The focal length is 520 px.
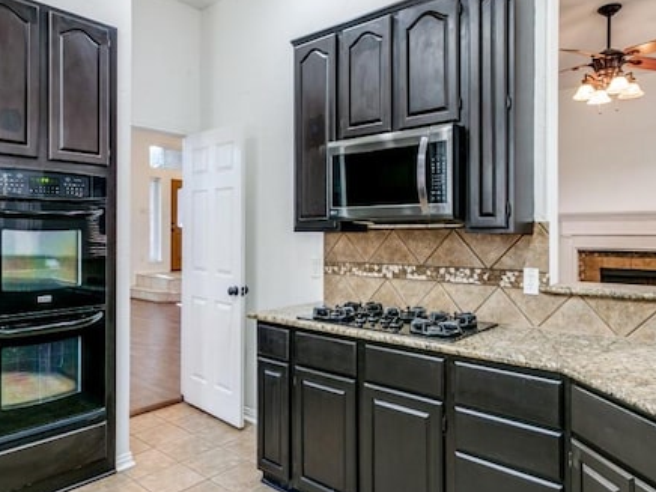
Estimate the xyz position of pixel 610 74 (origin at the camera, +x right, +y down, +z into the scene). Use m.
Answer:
(2.35, -1.44, 4.36)

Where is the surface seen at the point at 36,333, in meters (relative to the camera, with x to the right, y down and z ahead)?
(-1.51, 0.45, 2.66)

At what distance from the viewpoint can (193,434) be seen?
376 cm

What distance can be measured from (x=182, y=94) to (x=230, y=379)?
237 centimetres

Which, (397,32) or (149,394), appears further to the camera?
(149,394)

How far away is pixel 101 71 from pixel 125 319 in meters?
1.47

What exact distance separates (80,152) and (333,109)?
144 cm

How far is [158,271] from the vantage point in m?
10.7

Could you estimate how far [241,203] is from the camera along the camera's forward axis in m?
3.78

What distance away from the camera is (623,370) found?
1.84 metres

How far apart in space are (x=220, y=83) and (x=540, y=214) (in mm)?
2828

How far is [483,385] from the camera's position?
2.11 meters

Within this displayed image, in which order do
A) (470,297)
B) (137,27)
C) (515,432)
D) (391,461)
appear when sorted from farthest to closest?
(137,27) → (470,297) → (391,461) → (515,432)

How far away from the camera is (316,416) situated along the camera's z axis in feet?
8.83

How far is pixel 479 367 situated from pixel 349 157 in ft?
4.33

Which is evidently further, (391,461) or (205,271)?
(205,271)

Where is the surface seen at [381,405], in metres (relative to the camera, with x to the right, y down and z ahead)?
(0.24, 0.73, 2.42)

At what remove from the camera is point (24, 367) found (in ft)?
8.74

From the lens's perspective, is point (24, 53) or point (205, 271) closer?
point (24, 53)

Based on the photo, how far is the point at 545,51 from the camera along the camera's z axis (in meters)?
2.54

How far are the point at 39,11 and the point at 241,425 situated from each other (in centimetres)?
295

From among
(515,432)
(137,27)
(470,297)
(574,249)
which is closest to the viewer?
(515,432)

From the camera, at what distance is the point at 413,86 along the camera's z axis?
2666 mm
